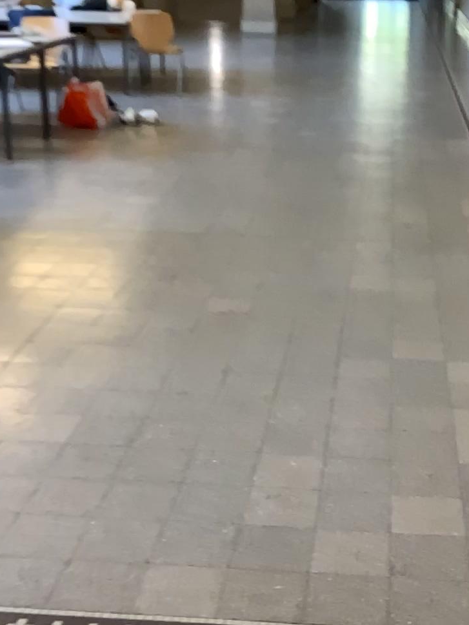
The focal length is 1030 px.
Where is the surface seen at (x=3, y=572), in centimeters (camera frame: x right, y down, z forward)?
(-56, 63, 264)

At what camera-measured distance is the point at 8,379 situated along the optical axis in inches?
147

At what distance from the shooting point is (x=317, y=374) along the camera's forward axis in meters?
3.75

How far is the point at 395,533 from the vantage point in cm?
276

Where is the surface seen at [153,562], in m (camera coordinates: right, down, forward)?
(-0.20, 0.62, 2.67)

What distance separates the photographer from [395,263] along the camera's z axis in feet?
16.0

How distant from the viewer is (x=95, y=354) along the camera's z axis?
12.9 feet

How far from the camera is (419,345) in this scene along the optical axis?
398cm

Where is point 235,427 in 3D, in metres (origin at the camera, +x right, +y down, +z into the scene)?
(0.01, 0.37, 3.37)

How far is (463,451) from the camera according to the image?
3185 millimetres

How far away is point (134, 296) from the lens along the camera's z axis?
4505 millimetres

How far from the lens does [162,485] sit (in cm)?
303
